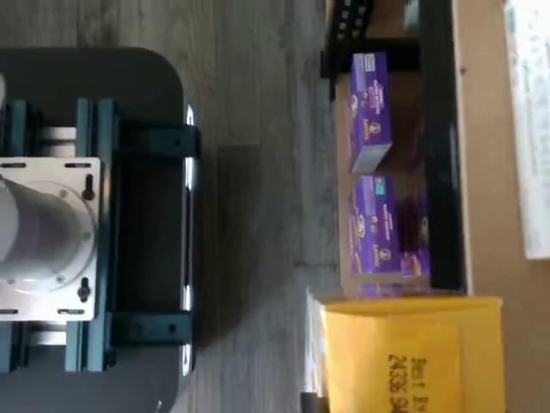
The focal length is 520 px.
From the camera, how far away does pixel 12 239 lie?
1.494 ft

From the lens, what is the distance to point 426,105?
34.6cm

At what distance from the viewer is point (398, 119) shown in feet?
3.20

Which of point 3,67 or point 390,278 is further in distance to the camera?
point 390,278

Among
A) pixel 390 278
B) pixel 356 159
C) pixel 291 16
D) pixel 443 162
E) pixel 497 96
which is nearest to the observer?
pixel 497 96

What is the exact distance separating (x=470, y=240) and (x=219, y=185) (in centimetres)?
77.6

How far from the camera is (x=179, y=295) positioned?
2.180 feet

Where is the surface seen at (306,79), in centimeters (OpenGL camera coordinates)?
(4.9, 27.5, -104.8)

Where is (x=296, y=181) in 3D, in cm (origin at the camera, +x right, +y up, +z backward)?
(2.7, 6.9, -102.0)

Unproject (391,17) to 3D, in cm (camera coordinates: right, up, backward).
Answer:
(20.3, 36.7, -96.8)

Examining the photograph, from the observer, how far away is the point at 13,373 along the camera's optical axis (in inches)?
25.52

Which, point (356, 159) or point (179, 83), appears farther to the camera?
point (356, 159)

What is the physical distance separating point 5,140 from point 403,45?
65.4cm

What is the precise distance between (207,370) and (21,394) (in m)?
0.38

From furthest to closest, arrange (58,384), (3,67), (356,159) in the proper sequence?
1. (356,159)
2. (3,67)
3. (58,384)

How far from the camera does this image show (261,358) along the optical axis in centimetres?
97.5

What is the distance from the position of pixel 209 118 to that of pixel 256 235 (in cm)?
25.4

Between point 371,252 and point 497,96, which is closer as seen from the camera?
point 497,96

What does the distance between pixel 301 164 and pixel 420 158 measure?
0.25 meters

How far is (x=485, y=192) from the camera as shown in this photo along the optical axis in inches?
11.15

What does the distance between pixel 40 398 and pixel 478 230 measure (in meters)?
0.59

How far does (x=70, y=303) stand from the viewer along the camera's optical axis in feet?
1.94

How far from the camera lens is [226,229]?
1008mm
